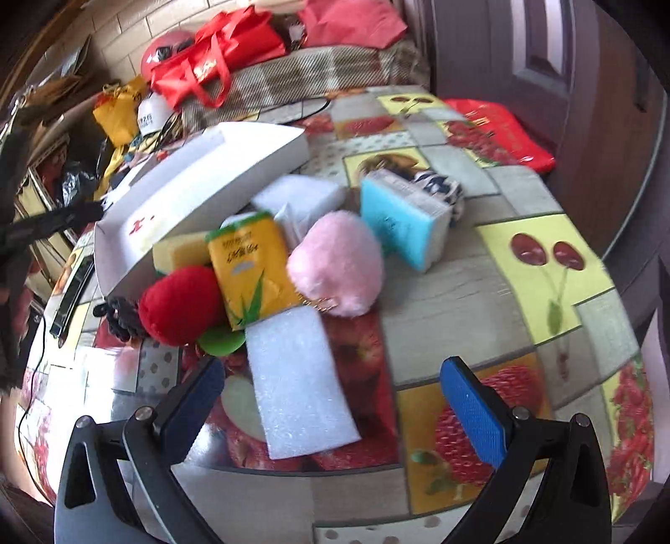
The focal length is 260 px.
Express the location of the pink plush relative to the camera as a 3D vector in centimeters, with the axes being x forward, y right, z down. 14.4, 0.2, -0.9
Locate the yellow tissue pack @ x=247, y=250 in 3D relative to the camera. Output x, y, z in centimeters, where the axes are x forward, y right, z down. 16.4, -5.7, -2.2
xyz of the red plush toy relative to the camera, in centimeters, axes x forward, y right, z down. 14.1, -9.4, 1.3
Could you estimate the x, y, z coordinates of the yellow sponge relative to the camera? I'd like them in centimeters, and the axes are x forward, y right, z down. 18.0, -11.8, -2.6
